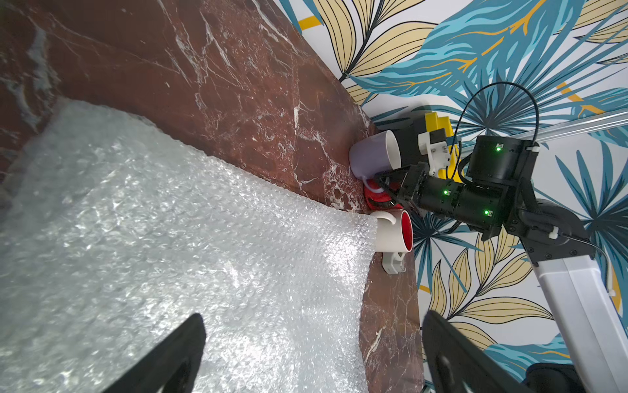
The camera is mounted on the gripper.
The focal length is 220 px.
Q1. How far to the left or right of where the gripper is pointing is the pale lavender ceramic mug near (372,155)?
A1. 12.1 cm to the right to line up with the pale lavender ceramic mug near (372,155).

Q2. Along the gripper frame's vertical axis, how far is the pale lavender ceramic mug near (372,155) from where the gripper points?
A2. The TCP, moving up or down in the gripper frame to center on the pale lavender ceramic mug near (372,155), needs to go 4.5 cm down.

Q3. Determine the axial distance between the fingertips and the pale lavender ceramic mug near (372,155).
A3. Roughly 37.1 cm ahead of the tips.

